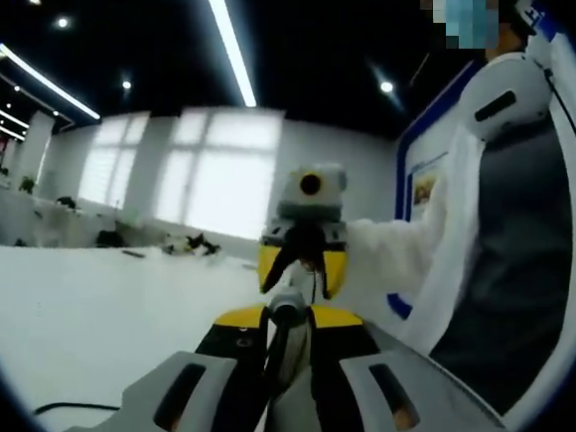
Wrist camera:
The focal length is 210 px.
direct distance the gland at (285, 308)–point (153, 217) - 3.14m.
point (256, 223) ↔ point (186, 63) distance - 2.42m.
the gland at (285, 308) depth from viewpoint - 0.11m.
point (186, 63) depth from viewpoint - 2.02m.
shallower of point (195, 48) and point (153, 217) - Point (195, 48).
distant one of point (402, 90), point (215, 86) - Point (215, 86).
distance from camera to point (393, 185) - 2.59m.
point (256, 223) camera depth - 2.61m.
